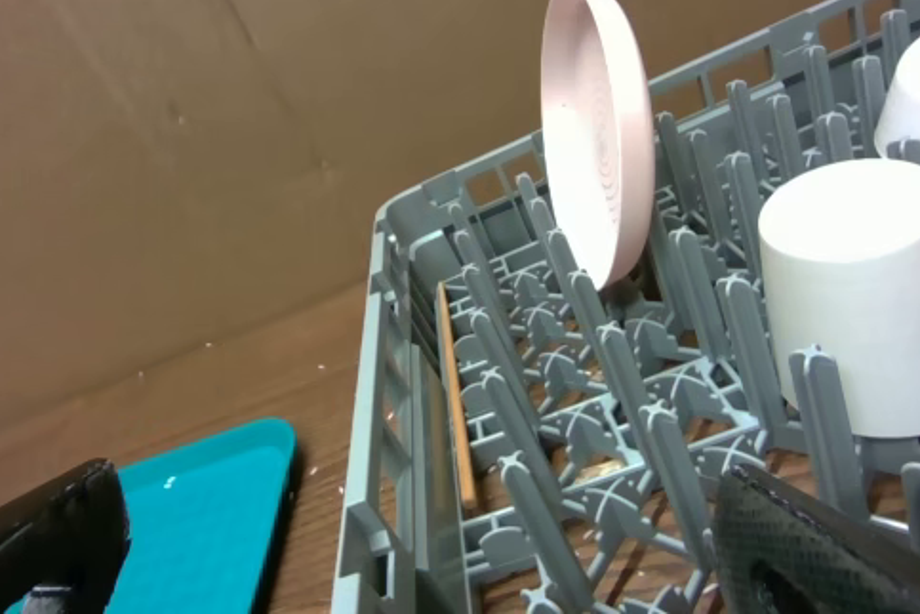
Tell me how much farther the gripper must advance to line up with the white cup at <865, 245>. Use cm. Leave out the unit.
Answer:
11.3
How much distance separates the camera from the white bowl at <585, 185>? Use cm. Leave out the unit.
Answer:
41.1
Gripper needs to go left or right to reach the white bowl at <585, 185>?
Answer:
right
Are my fingertips within 30 cm of the thin wooden stick at <442, 296>? Return a boolean.
Answer:
False
Looking at the image, is the white cup at <865, 245> situated on the gripper's left or right?
Answer:
right
